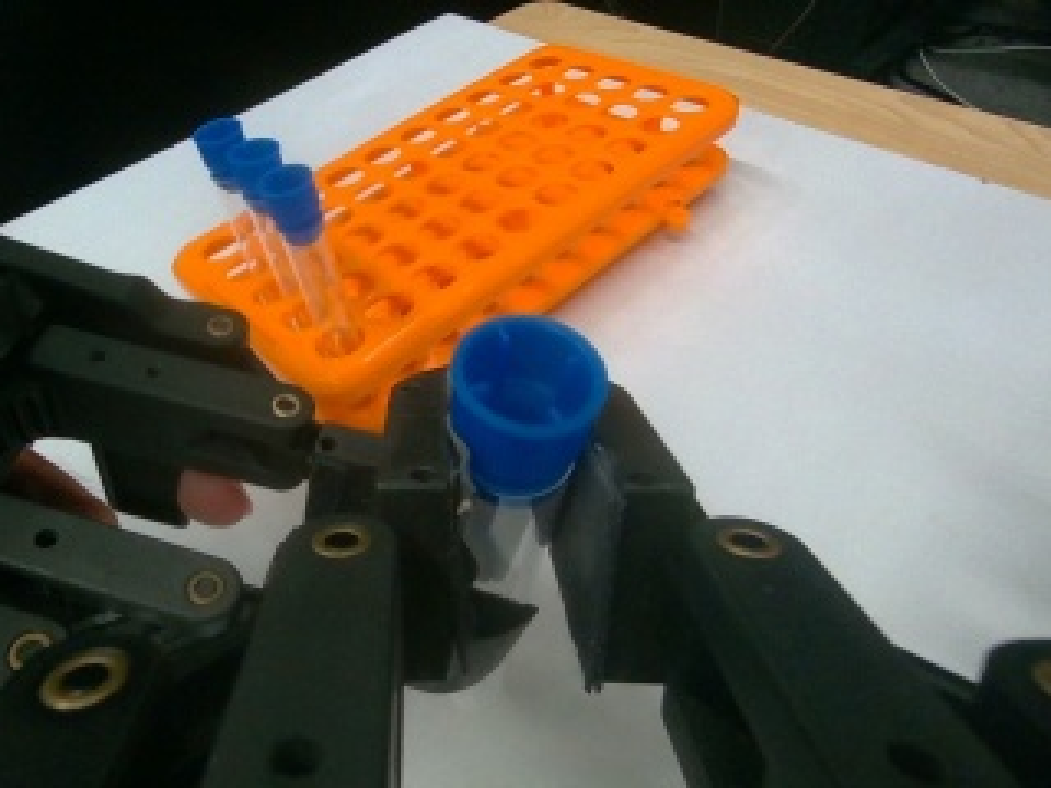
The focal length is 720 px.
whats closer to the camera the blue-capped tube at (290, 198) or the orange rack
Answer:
the blue-capped tube
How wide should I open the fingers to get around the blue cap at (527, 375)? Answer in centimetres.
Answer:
approximately 1.7 centimetres
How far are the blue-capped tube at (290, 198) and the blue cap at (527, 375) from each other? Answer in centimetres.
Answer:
approximately 13.1 centimetres
